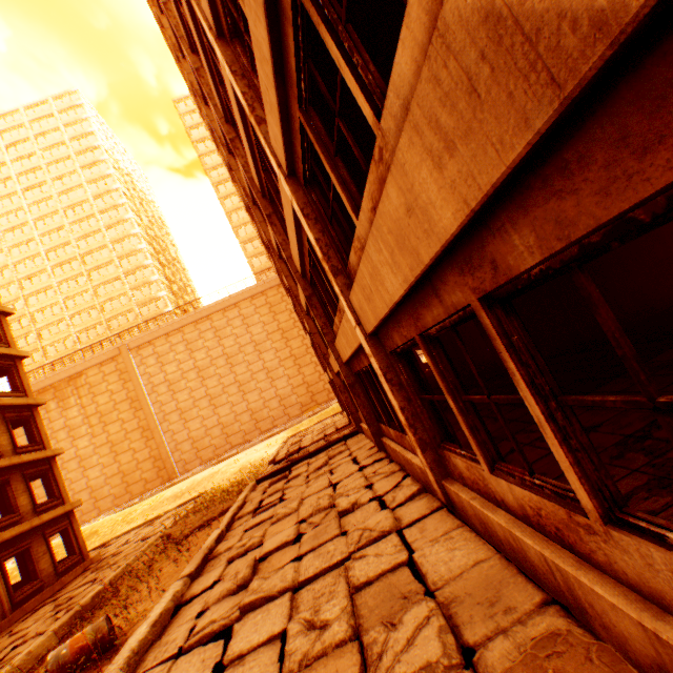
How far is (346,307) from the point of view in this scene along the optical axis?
5508 millimetres

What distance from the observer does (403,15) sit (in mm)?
4199

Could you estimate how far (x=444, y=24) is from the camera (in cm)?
136

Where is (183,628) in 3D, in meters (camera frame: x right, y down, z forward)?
(-2.32, 4.43, 5.11)

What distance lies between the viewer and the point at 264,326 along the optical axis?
45625 mm

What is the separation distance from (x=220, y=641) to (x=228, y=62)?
9006 mm

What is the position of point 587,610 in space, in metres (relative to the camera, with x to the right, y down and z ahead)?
(1.82, 1.98, 2.44)

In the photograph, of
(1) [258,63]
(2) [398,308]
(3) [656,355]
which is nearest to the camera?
(2) [398,308]

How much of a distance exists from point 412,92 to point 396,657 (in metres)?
4.11

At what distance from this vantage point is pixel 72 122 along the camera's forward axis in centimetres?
5922

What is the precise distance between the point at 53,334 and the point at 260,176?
60.7 metres

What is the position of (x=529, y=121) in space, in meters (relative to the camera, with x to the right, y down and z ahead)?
(0.69, -0.77, 1.20)

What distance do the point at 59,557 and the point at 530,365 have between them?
3770cm

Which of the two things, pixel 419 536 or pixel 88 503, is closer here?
pixel 419 536

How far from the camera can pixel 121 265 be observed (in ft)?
182

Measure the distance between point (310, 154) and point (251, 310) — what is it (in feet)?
140

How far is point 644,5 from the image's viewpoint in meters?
0.81

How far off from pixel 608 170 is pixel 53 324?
2732 inches

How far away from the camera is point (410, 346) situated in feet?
13.7

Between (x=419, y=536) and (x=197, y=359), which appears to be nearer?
(x=419, y=536)

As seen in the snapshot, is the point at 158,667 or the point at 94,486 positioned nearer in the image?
the point at 158,667

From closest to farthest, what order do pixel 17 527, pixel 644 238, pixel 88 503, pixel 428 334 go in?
pixel 428 334
pixel 644 238
pixel 17 527
pixel 88 503

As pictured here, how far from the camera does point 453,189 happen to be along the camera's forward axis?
1758mm
